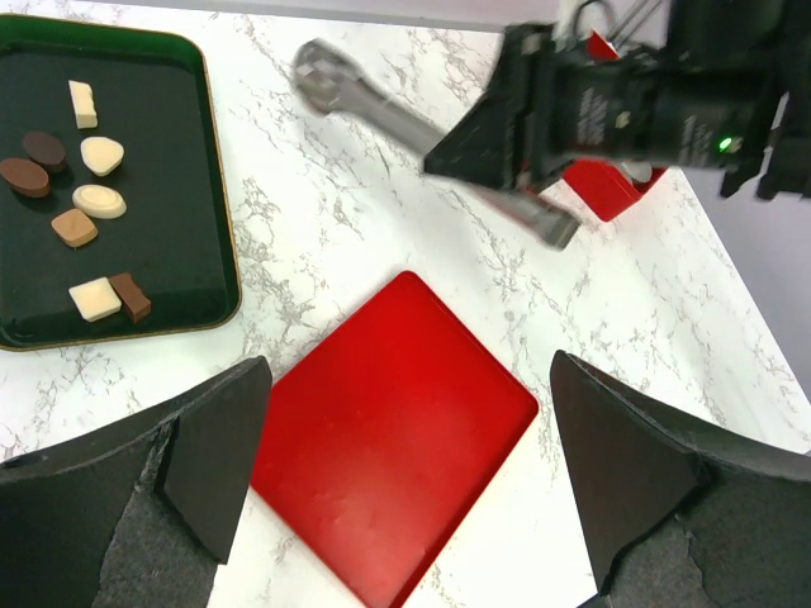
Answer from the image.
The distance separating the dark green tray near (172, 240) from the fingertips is 36.3 cm.
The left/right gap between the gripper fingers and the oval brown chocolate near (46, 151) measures 29.9 cm to the left.
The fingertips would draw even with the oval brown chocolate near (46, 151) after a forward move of 27.4 cm.
